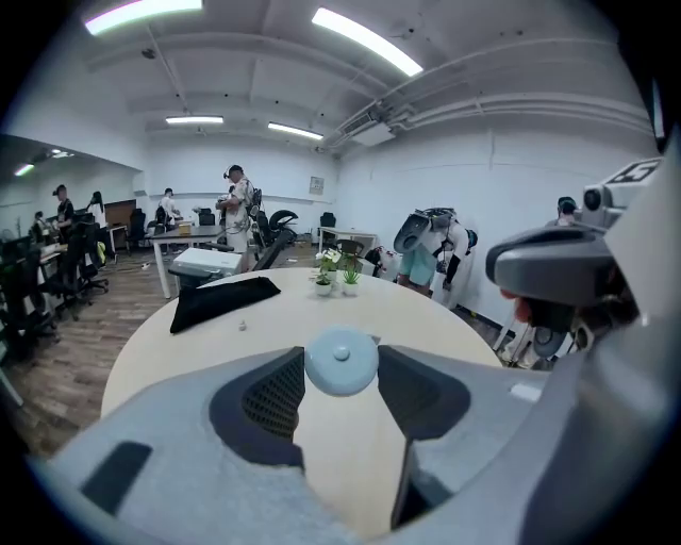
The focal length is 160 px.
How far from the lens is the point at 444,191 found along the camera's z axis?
88.06 inches

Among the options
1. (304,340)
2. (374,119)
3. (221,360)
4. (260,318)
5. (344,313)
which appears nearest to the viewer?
(221,360)

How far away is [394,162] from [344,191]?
2000mm

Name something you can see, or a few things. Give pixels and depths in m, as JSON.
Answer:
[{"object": "small round pale-grey tape measure", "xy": [342, 362], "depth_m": 0.095}]

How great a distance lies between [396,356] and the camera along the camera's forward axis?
0.254 feet

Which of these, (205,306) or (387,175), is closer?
(205,306)

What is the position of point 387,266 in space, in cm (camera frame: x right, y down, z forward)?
(87.3, -2.9, 301.4)

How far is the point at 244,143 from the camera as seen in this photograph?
10.788 ft

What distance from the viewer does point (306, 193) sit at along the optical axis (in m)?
4.754

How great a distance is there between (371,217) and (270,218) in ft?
10.773

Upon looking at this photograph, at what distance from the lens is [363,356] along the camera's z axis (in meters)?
0.096

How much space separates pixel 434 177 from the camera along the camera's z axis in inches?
92.38

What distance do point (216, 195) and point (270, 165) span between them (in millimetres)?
1702

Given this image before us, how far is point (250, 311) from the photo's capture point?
1.408 feet

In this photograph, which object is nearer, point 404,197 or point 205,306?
point 205,306

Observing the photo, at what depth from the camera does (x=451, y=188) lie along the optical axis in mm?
2124

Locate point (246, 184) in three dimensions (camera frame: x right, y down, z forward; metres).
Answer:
(-1.223, -1.068, 1.747)

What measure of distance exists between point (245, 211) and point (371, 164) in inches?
128.52
